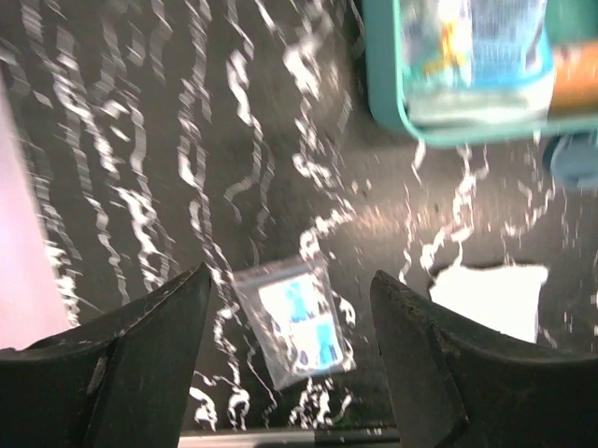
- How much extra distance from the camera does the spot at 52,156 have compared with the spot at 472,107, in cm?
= 8.1
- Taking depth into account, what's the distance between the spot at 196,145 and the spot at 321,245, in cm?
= 14.0
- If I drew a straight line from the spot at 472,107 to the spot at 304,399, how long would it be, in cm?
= 31.3
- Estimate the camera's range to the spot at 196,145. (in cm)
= 31.2
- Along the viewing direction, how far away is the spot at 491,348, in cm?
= 6.7
